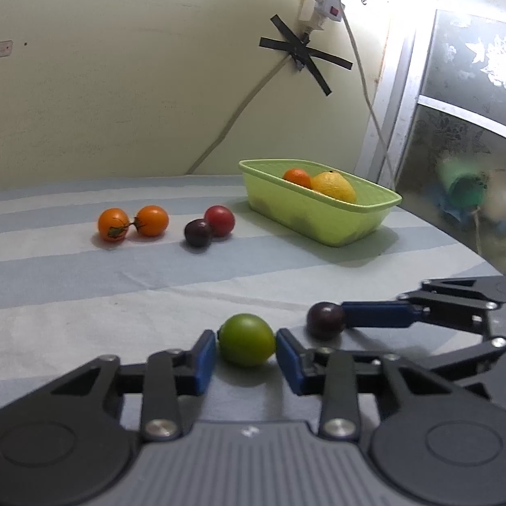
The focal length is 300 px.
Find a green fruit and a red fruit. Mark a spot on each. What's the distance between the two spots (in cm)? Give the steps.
Green fruit: at (246, 339), depth ≈ 14.6 cm
Red fruit: at (221, 220), depth ≈ 27.1 cm
Offset across the image ≈ 8.2 cm
Depth offset = 27.1 − 14.6 = 12.5 cm
Straight-line distance = √(offset across the image² + depth offset²) = √(8.2² + 12.5²) = 14.9 cm
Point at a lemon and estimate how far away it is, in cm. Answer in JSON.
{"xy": [329, 183], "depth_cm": 32.7}
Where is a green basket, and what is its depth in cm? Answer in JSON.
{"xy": [331, 221], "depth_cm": 28.4}
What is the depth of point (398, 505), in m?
0.036
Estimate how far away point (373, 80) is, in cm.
56.3
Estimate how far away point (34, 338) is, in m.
0.139
